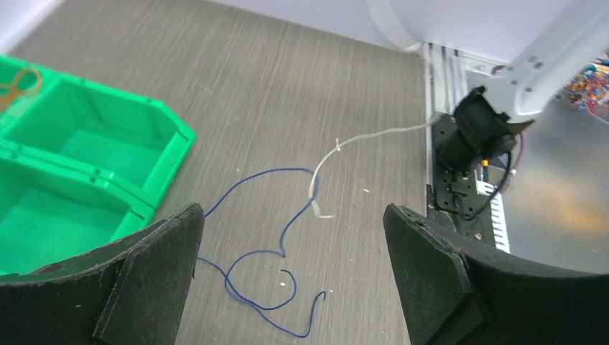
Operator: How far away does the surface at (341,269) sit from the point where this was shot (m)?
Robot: It's about 0.409 metres away.
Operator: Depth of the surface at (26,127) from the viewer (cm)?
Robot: About 36.5 centimetres from the camera.
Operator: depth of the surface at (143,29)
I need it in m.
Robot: I'd say 0.571 metres.
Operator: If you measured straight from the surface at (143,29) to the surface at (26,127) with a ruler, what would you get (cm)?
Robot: Looks like 29.7 centimetres.
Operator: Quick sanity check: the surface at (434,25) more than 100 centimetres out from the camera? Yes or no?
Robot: no
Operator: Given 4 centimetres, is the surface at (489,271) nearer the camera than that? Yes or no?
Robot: no
